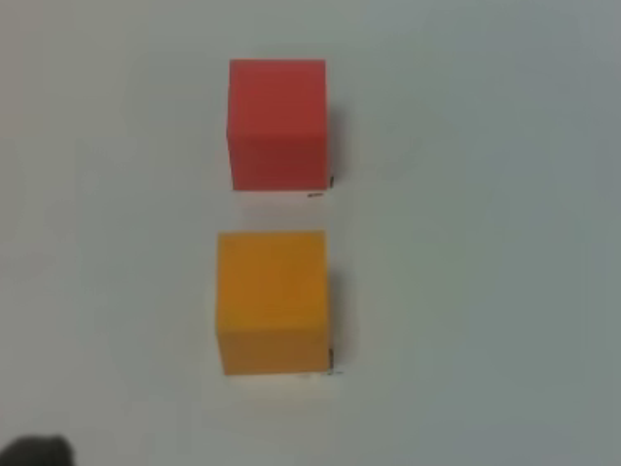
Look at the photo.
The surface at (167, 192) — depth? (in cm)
44.2 cm
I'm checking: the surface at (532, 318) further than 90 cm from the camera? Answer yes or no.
no
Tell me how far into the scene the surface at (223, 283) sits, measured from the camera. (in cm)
37.0 cm
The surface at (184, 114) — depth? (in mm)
467 mm
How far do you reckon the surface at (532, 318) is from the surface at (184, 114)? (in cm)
18.4 cm
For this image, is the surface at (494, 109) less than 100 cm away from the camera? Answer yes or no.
yes
